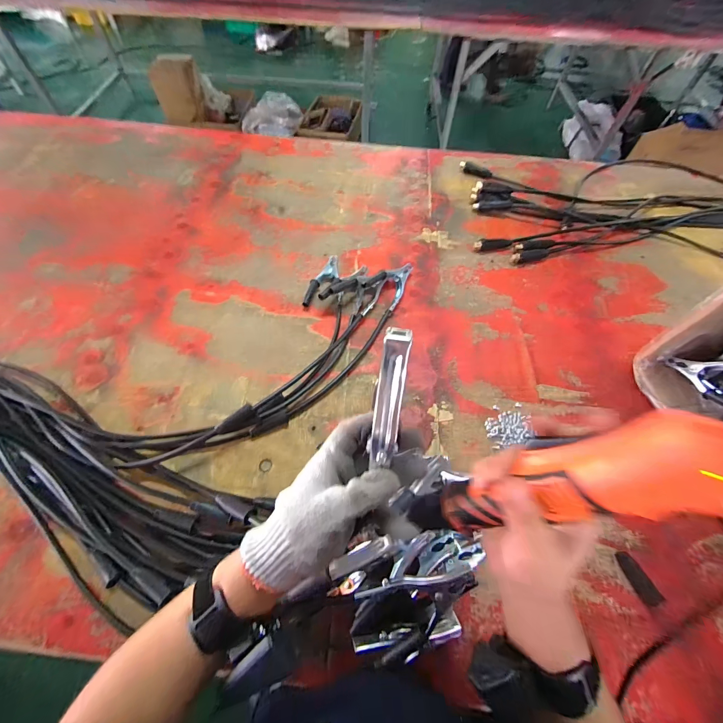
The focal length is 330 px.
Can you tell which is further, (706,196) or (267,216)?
(706,196)

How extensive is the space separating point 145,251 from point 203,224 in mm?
146

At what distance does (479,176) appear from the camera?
942mm

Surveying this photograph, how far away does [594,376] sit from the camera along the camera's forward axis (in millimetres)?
631

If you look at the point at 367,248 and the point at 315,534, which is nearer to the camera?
the point at 315,534

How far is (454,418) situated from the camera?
22.54 inches

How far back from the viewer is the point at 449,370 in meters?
0.611

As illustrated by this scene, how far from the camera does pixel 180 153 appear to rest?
38.70 inches

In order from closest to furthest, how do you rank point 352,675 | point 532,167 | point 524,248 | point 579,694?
point 579,694, point 352,675, point 524,248, point 532,167

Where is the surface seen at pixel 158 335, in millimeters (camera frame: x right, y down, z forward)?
(-398, -51, 645)

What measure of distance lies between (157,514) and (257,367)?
0.889 feet

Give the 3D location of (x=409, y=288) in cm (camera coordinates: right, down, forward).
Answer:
(10.5, -15.9, 71.9)

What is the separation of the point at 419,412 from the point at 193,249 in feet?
2.049

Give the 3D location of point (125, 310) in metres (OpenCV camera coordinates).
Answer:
(-0.478, -0.103, 0.668)

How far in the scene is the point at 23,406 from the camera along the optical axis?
1.815ft

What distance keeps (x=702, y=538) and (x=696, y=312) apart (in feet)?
1.106

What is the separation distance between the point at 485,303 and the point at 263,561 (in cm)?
62.4

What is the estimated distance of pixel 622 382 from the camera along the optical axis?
612 millimetres

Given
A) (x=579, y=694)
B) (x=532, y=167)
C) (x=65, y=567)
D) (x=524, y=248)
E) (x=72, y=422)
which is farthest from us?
(x=532, y=167)

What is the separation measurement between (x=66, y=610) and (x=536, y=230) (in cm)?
113.3

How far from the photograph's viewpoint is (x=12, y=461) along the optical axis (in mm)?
501

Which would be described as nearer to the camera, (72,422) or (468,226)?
(72,422)

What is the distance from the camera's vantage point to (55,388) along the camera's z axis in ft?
1.907
